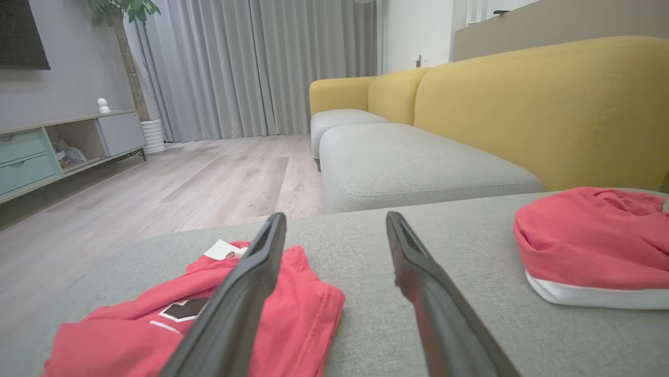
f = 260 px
how much further is pixel [532, 228] than pixel [276, 344] from the cam
(Unit: inches) No need to be exact.
3

how much further is pixel [310, 52] than pixel [213, 311] from the cam
(Unit: inches) No need to be exact.
122

Guess how far pixel [466, 152] is from the lens. (Unit: inches) No need to be exact.
33

How far into the scene is pixel [555, 259], counting from the camera? (Unit: inches) No need to be exact.
9

From the camera, how far is pixel [505, 57]? (Unit: inches) No need to be exact.
35

